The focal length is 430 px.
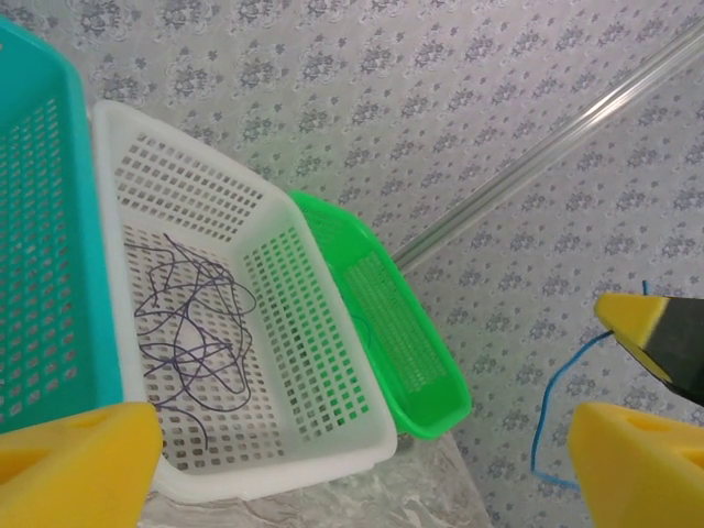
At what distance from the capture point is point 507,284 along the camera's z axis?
87.0cm

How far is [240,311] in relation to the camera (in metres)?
0.504

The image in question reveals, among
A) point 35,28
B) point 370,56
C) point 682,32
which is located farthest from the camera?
point 682,32

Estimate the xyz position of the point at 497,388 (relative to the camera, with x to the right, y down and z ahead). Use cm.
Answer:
(26.6, 23.5, 81.5)

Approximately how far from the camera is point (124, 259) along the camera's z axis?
0.929 feet

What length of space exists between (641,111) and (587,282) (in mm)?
349

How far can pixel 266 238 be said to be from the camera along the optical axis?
55.3 centimetres

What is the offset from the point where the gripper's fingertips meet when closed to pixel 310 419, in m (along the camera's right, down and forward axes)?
(-0.049, 0.124, 0.349)

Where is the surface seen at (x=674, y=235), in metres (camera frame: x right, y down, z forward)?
(0.538, -0.049, 0.723)

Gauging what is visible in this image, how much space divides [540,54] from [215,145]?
0.556m

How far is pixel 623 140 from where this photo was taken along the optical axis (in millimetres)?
821

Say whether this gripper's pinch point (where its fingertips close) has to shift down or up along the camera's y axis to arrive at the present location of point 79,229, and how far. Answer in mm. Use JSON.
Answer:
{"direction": "up", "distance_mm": 57}

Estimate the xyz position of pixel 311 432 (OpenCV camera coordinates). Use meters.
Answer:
(-0.046, 0.170, 0.436)

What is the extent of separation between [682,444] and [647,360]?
0.767 ft

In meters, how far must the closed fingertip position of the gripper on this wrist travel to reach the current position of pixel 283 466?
0.217

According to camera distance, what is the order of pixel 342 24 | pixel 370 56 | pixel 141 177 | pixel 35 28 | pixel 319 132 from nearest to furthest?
pixel 141 177, pixel 35 28, pixel 342 24, pixel 370 56, pixel 319 132

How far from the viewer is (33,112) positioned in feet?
1.139

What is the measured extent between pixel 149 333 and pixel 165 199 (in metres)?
0.157

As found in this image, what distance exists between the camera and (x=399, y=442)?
616 mm

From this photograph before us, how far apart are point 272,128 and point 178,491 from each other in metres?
0.547

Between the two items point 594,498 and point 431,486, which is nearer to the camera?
point 594,498

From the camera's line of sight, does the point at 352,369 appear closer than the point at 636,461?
No

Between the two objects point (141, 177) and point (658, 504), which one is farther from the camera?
point (141, 177)

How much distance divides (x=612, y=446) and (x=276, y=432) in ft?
1.316

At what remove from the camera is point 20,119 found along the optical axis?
35.1cm

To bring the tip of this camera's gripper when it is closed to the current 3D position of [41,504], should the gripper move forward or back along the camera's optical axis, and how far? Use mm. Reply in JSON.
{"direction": "back", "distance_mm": 31}

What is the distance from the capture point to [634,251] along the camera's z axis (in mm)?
753
